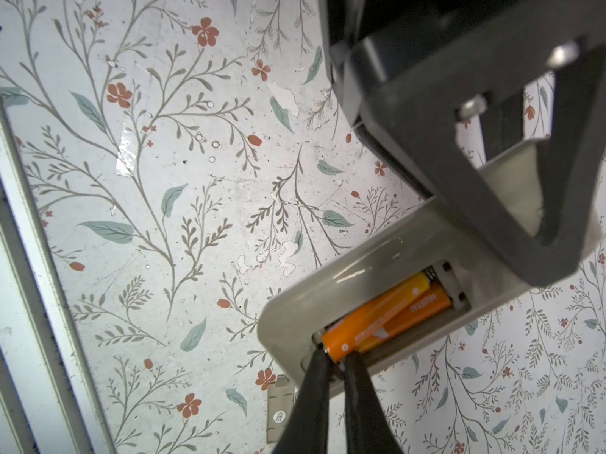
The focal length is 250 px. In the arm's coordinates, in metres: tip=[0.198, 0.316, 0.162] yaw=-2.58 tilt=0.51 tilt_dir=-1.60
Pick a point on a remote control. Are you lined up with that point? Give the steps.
Remote control: pixel (292, 325)
Spot straight below the gripper: (287, 272)
Error right in the picture ≈ -0.015 m
Error up in the picture ≈ 0.014 m (measured parallel to the ground, though from here the point appears below the landing spot)
Picture right, in the arm's axes = (cos(yaw), sin(yaw)) = (cos(-2.58), sin(-2.58)) = (-0.846, -0.533)
Picture up, in the arm's axes = (-sin(yaw), cos(yaw)) = (0.533, -0.846)
Move = error right · picture right + error up · picture up = -0.015 · (-0.846, -0.533) + 0.014 · (0.533, -0.846) = (0.020, -0.004) m
Target = tip + move = (0.198, 0.316) + (0.020, -0.004) = (0.218, 0.312) m
Length of the move = √(0.020² + (-0.004)²) = 0.02040 m
Lined up (within 0.02 m)? 0.02040 ≥ 0.02, so no
